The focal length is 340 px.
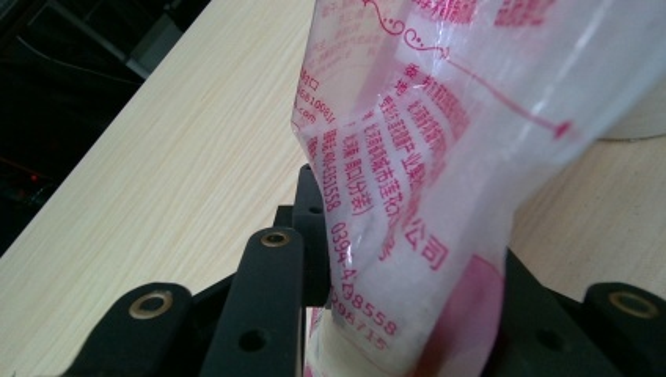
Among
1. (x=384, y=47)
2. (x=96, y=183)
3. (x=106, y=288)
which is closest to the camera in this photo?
(x=384, y=47)

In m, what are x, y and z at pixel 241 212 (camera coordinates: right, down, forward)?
(-0.058, 0.015, 0.216)

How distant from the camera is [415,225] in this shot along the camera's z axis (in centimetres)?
6.2

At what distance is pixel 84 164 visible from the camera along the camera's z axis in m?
0.407

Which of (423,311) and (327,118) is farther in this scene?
(327,118)

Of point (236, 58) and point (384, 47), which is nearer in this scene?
point (384, 47)

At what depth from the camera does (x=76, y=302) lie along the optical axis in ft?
0.890

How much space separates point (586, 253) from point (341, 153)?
91 millimetres

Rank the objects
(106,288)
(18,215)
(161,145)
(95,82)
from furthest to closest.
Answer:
(95,82) → (18,215) → (161,145) → (106,288)

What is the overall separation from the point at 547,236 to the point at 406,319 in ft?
0.289

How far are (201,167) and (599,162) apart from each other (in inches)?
9.62

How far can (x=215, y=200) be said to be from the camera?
0.773 feet

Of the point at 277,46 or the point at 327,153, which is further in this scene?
the point at 277,46

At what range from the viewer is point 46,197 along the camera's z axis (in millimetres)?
1506

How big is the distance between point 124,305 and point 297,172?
151 mm

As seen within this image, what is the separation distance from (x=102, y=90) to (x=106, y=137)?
1479 mm

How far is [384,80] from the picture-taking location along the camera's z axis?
0.100 meters

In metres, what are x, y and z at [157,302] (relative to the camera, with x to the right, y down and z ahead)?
(-0.032, 0.021, 0.062)

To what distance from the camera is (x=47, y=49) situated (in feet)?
4.484

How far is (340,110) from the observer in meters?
0.106

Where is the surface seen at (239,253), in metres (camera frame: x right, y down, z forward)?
(-0.055, 0.038, 0.200)

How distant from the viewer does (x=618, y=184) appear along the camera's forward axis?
11.9 cm

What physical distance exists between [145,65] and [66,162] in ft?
1.891
